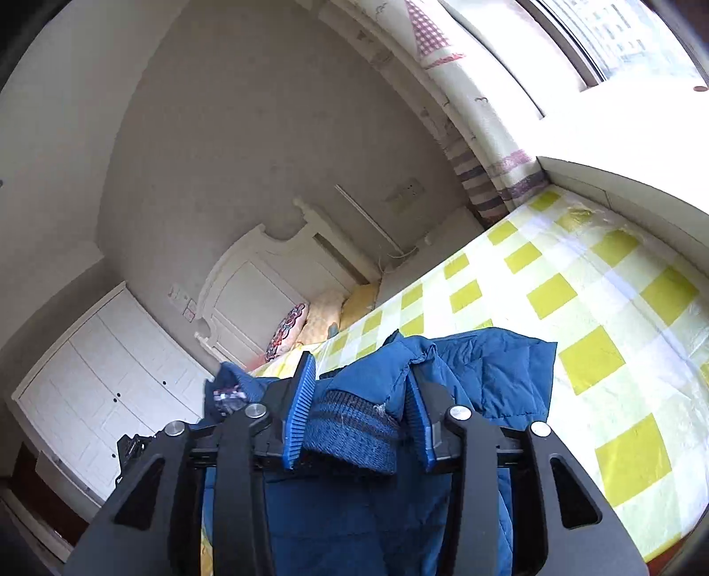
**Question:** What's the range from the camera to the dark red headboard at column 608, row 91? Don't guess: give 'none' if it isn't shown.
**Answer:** none

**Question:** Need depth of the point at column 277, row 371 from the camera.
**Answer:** About 77.4 cm.

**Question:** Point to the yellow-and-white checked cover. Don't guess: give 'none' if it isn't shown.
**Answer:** column 590, row 310

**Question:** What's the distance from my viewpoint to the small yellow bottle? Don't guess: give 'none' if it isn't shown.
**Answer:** none

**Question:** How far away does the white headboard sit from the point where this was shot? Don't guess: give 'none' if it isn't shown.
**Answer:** About 156.0 cm.

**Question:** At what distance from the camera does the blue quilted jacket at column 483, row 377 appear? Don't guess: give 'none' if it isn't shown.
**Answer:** About 23.7 cm.

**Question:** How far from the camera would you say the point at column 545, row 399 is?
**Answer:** About 18.3 cm.

